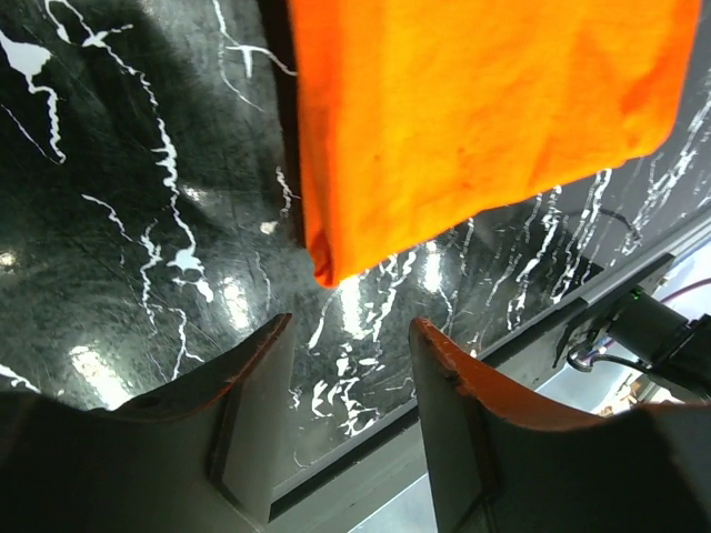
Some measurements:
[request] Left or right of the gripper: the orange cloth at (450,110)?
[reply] right
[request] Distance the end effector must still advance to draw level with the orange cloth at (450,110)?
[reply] about 6.8 cm
